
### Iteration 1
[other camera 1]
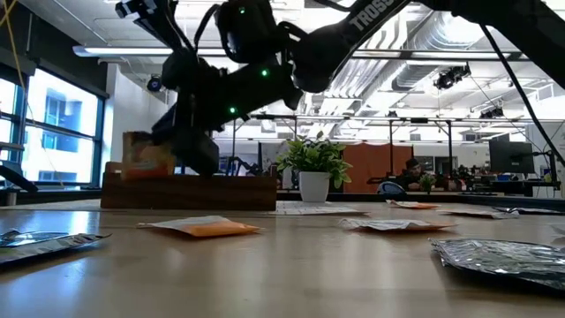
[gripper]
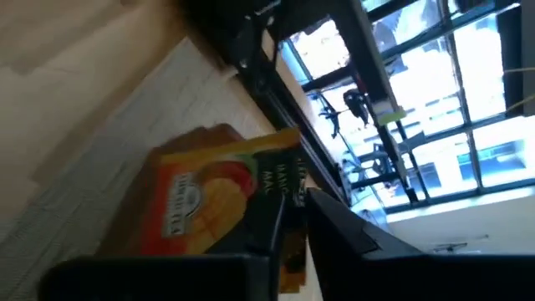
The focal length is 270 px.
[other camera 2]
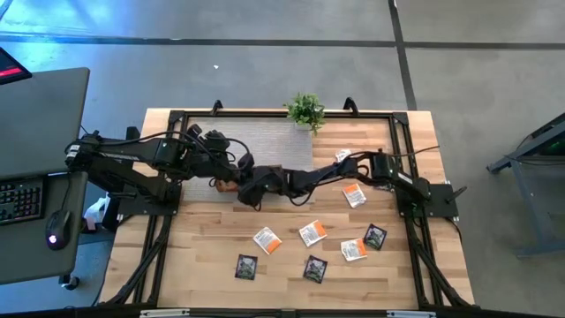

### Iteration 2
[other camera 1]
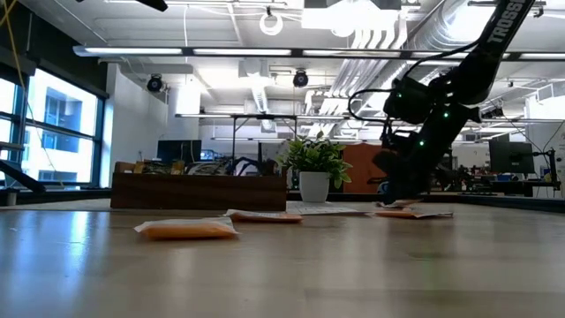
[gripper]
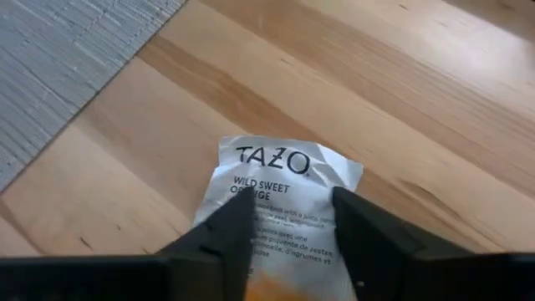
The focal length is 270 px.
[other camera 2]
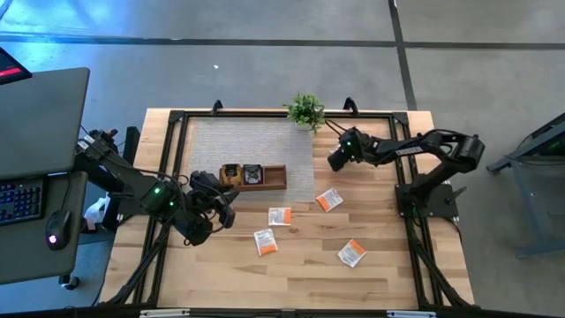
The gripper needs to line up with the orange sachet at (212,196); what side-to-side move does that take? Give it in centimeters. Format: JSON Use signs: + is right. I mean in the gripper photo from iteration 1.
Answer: {"right_cm": -3.8}
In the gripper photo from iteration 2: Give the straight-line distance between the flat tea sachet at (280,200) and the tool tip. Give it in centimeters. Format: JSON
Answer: {"result_cm": 1.6}
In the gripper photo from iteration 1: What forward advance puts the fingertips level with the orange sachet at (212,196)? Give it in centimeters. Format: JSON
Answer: {"result_cm": 1.2}
